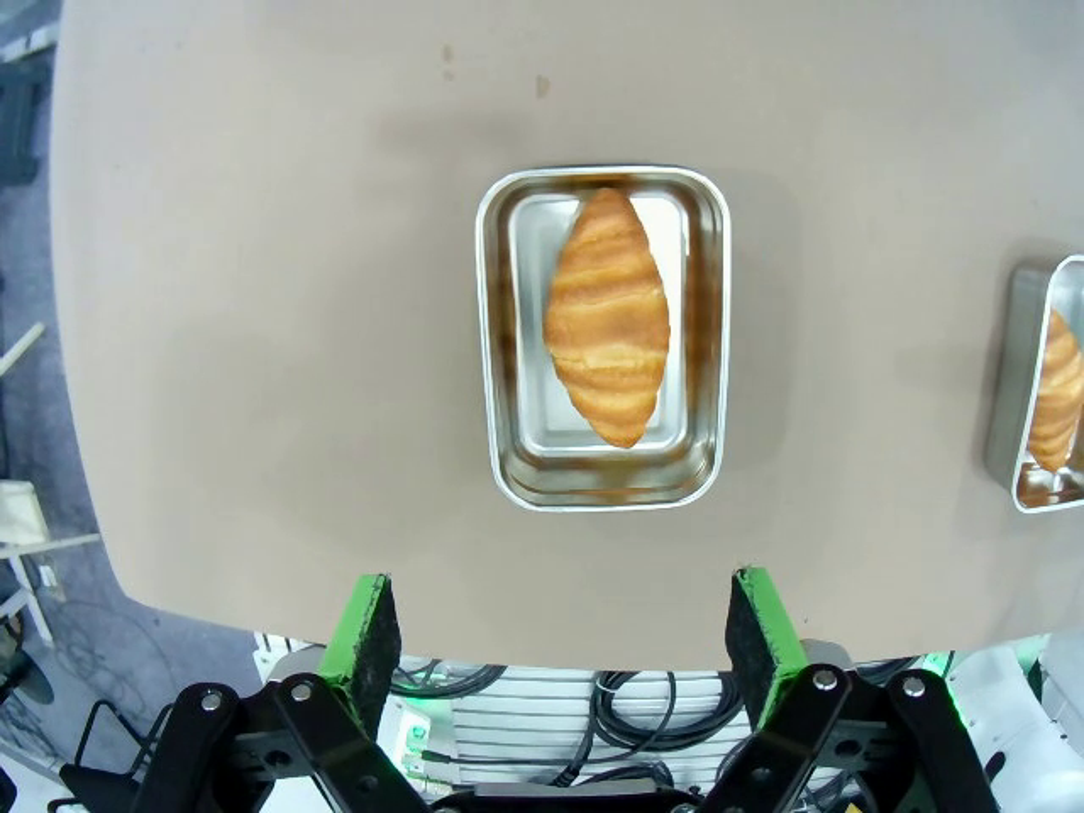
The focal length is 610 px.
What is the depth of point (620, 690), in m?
0.637
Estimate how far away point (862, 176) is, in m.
0.320
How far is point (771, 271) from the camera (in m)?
0.344
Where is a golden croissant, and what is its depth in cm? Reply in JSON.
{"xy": [607, 320], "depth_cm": 31.1}
